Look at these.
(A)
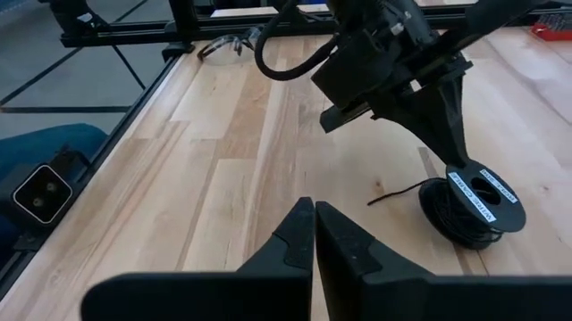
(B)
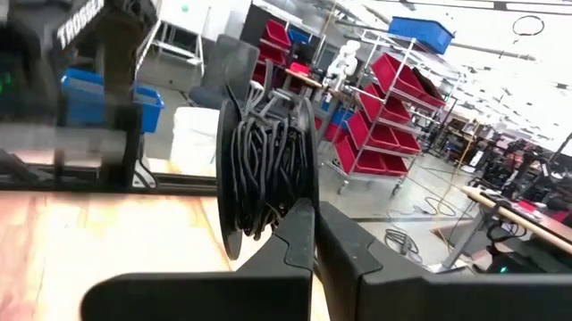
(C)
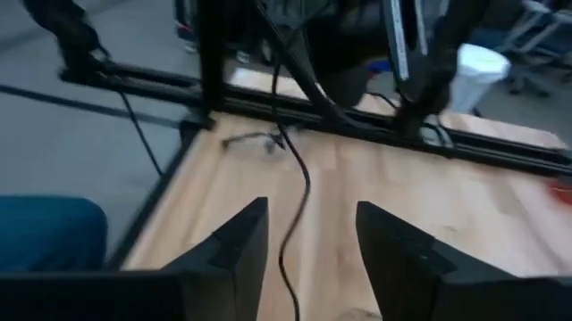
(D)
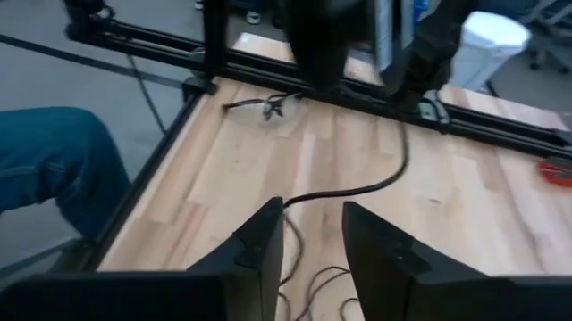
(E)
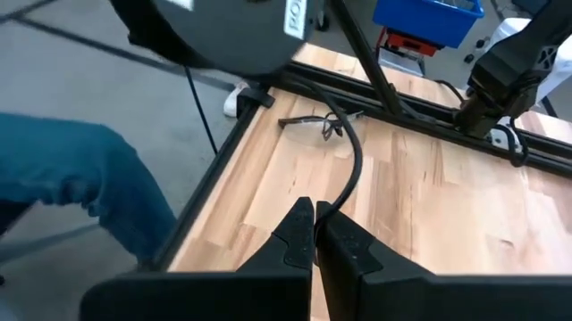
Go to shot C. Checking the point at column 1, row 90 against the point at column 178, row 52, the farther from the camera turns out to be the point at column 178, row 52.
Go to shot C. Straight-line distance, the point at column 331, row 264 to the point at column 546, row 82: 3.974 m.
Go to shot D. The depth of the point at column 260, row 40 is 0.646 m.
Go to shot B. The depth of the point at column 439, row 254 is 2.810 m.
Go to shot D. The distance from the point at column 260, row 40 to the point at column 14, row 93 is 1.468 m.
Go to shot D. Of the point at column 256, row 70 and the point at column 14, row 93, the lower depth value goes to the point at column 256, row 70.
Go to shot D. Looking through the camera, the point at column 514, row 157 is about 0.537 m away.
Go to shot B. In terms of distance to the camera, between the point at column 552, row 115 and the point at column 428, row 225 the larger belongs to the point at column 552, row 115.
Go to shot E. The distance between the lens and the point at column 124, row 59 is 1.671 m.
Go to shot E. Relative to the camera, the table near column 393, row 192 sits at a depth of 0.414 m.
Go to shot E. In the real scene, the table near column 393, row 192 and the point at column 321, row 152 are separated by 0.119 m, point to point.
